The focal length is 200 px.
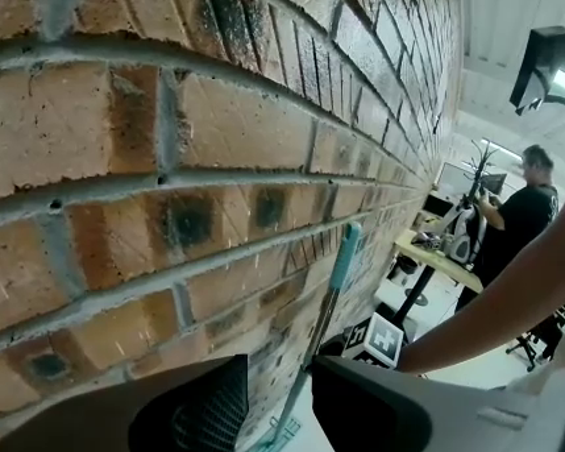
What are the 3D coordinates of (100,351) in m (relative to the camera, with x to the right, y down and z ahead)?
(-0.121, 0.077, 0.085)

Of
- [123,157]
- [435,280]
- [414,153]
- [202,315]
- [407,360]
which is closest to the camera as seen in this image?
[123,157]

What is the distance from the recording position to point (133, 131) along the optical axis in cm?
7.7

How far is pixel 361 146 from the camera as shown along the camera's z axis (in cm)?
25.9

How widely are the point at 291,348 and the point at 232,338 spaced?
0.269 metres

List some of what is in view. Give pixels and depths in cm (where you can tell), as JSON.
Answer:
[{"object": "person", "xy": [528, 202]}, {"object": "desk", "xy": [447, 264], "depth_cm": 103.8}]

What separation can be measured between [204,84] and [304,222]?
16.2cm

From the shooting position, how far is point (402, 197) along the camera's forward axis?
2.314 ft

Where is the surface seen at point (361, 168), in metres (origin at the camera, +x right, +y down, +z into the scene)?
(0.116, -0.088, 0.286)

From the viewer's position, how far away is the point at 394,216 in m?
0.733

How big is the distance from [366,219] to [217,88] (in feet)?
1.283

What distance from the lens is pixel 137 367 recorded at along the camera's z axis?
0.363 feet

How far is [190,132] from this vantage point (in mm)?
98

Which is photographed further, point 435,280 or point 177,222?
point 435,280

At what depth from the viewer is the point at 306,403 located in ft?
2.588

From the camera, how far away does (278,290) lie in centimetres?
24.0

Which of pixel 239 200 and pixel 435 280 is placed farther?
pixel 435 280

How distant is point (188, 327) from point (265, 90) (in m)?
0.188
